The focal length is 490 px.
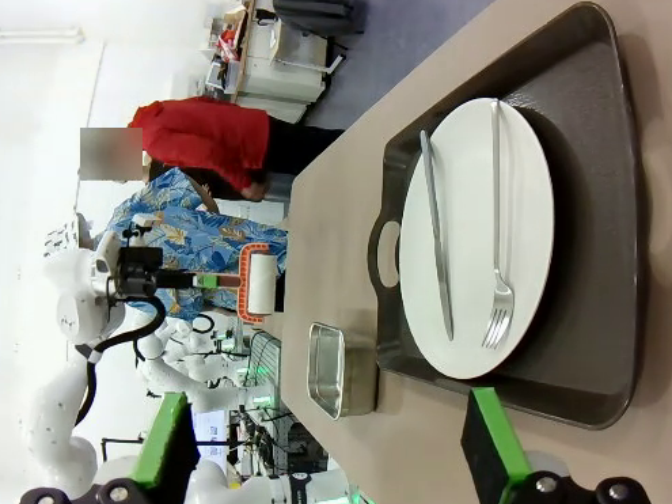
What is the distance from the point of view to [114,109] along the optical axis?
4.366 m

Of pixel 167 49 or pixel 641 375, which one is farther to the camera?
pixel 167 49

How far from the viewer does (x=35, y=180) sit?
13.486 feet

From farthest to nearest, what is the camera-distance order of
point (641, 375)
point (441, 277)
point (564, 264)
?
point (441, 277) → point (564, 264) → point (641, 375)

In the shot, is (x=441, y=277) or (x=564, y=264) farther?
(x=441, y=277)

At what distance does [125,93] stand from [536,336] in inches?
192.76

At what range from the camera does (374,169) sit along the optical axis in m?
0.751

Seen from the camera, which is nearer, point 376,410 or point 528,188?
point 528,188

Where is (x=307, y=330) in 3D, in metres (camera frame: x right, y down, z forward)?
(-0.062, 0.169, 1.045)

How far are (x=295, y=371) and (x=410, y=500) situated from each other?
0.624 meters

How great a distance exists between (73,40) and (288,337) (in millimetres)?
4600

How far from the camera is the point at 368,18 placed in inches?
134.49

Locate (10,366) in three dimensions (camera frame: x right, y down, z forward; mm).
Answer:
(-3188, 1082, 3958)

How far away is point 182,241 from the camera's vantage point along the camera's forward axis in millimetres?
1761

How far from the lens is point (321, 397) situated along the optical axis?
2.511ft

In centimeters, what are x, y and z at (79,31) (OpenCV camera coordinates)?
(-259.6, -224.9, 415.9)

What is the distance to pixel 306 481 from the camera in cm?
107.9

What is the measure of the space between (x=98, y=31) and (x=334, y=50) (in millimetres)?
2432

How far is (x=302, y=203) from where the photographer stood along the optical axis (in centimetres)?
117.7

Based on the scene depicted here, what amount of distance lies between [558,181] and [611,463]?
213 millimetres

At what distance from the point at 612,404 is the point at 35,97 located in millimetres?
5243

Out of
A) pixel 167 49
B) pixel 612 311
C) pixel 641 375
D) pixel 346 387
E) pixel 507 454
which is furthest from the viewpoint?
pixel 167 49

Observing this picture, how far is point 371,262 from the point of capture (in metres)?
0.675
